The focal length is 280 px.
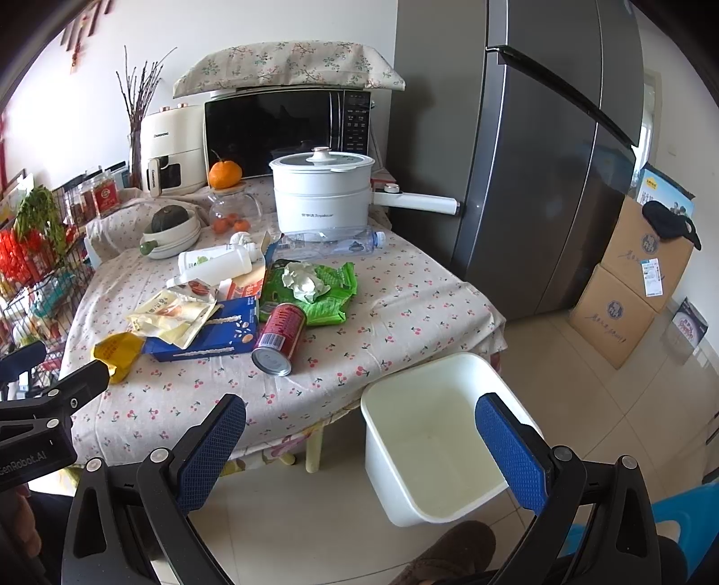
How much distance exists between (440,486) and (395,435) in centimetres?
13.5

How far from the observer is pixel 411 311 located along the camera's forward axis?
16.81 inches

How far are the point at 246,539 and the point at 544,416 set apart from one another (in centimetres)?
78.5

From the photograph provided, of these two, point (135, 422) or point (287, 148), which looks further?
point (287, 148)

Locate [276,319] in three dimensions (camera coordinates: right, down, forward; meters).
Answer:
(-0.105, 0.004, 0.330)

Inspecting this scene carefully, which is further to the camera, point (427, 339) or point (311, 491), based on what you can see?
point (311, 491)

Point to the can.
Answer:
(279, 338)

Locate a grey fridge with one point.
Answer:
(539, 157)

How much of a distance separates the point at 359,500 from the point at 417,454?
15.1 centimetres

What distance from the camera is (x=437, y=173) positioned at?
667 mm

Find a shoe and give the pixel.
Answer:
(449, 556)

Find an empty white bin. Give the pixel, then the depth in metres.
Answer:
(431, 436), 0.512 metres

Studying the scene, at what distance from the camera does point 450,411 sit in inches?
19.67

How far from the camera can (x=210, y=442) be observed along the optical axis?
0.255 ft

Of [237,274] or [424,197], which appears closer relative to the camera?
[237,274]

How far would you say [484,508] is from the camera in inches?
17.35

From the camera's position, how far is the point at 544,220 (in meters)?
0.604

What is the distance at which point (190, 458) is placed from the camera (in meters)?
0.065

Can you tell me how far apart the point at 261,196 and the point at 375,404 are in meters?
0.635

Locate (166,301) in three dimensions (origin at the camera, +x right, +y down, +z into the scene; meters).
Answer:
(-0.316, -0.025, 0.370)

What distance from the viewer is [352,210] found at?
0.553 metres
